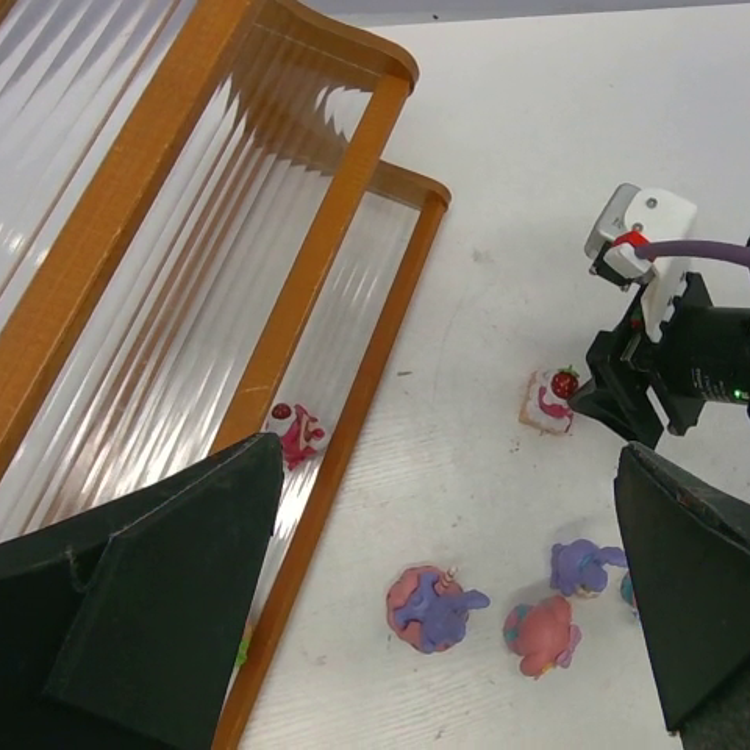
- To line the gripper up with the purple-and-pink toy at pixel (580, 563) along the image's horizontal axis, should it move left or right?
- right
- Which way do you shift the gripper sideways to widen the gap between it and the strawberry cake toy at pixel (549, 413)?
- left
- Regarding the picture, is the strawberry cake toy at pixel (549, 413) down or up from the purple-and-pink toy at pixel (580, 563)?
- up
